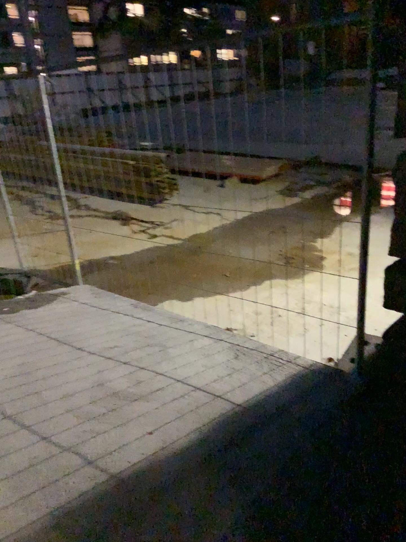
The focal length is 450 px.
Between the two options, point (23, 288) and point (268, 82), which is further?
point (23, 288)

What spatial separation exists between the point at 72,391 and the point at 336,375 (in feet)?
4.64

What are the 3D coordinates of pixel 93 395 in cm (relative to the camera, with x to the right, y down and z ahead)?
(-58, 70, 239)

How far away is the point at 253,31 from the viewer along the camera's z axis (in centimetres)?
214

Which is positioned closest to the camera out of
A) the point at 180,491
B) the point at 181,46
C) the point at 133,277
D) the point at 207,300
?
the point at 180,491

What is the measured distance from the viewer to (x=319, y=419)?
2031 mm

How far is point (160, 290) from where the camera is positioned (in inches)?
164

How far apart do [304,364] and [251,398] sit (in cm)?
40

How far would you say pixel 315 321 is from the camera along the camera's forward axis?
3.19m

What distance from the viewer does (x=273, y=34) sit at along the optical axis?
2.09 meters

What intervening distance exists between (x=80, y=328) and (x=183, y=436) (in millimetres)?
1392

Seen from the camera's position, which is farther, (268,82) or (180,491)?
(268,82)

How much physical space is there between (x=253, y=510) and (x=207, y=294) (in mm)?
2372

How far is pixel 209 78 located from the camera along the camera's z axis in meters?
2.41

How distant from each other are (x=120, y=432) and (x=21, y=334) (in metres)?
1.41

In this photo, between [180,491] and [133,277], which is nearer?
[180,491]

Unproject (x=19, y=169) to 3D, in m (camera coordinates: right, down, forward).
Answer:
(-1.59, -0.83, 3.91)

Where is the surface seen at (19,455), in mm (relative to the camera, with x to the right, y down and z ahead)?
(-833, 865, 2043)

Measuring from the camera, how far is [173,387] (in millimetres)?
2385

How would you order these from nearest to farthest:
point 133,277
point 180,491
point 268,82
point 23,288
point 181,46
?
point 180,491 → point 268,82 → point 181,46 → point 23,288 → point 133,277

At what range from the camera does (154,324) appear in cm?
306

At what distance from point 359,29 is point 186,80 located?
0.99 metres

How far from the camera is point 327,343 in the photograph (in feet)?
10.1
